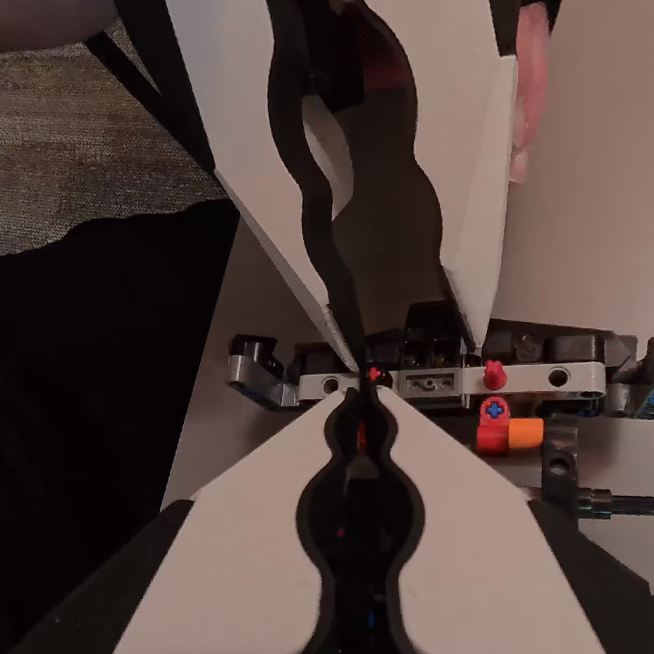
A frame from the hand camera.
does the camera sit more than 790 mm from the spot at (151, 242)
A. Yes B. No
B
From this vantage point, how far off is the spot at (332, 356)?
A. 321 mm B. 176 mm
B
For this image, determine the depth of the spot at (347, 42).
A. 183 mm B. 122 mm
A
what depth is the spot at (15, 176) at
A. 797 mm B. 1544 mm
B
